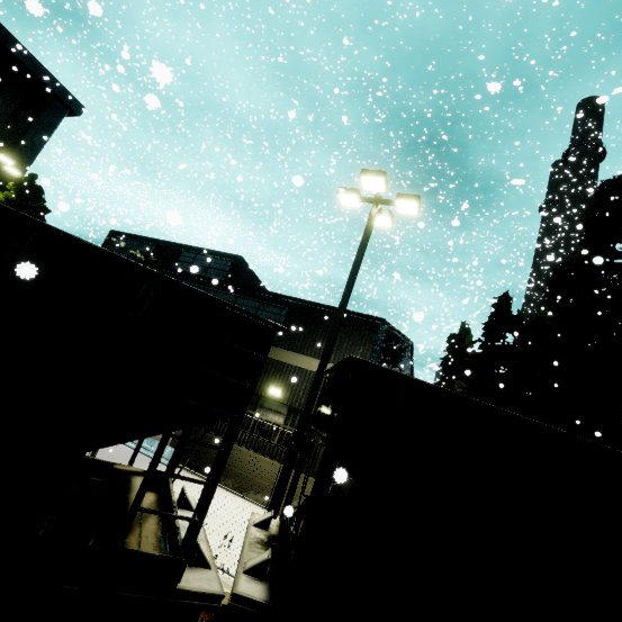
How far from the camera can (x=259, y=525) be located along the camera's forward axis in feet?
20.3

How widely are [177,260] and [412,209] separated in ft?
54.8

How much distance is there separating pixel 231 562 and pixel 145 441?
9791 mm

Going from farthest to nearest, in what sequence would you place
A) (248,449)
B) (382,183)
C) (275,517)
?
(248,449) → (382,183) → (275,517)

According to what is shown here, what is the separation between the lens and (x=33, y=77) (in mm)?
19550

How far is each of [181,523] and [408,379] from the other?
384 cm

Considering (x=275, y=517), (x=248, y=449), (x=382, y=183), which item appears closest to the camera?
(x=275, y=517)

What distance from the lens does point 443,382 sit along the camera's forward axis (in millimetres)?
25334

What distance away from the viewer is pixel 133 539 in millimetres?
3950

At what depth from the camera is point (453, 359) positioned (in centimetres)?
2732

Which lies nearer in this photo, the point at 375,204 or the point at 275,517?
the point at 275,517

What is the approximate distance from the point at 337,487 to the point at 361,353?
196 inches

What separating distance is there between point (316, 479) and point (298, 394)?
9.68m

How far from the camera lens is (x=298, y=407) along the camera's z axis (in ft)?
45.2

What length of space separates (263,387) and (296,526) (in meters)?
9.20

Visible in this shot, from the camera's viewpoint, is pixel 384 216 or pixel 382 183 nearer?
pixel 382 183

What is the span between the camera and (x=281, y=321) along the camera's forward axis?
609 inches

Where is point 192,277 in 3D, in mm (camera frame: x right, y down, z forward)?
(-5673, -1665, 17513)

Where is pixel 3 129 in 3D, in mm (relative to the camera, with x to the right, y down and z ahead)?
(-16402, -9730, 19511)

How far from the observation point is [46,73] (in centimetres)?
1969

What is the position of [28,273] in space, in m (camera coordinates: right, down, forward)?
(-2.54, -0.34, 3.32)

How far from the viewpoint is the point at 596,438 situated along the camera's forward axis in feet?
50.0
